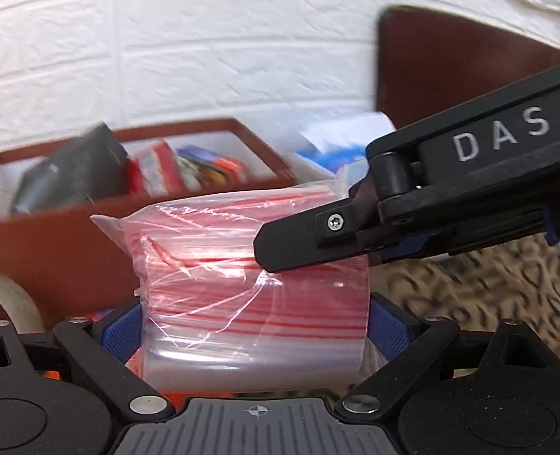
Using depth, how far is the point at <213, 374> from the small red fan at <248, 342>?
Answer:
Not in frame
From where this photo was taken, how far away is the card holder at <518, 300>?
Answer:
Not in the image
